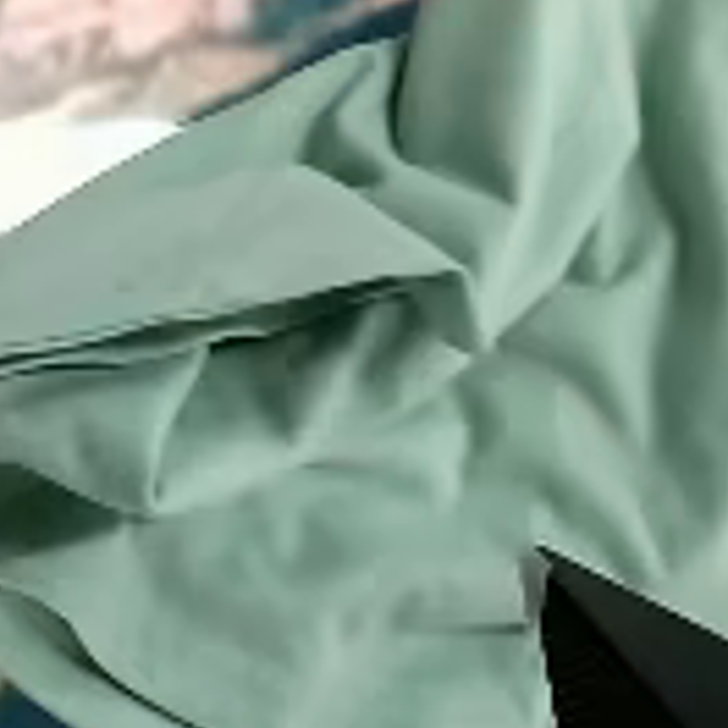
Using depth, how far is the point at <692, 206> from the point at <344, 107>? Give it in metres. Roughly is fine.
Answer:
0.11 metres.
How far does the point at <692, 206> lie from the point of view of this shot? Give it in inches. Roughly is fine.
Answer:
16 inches.
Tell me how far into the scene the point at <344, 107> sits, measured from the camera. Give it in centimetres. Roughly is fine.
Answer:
38 centimetres.
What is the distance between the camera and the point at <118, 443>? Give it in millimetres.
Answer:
310 millimetres.
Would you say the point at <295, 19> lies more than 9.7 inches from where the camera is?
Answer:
Yes.
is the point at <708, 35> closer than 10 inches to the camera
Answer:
No.
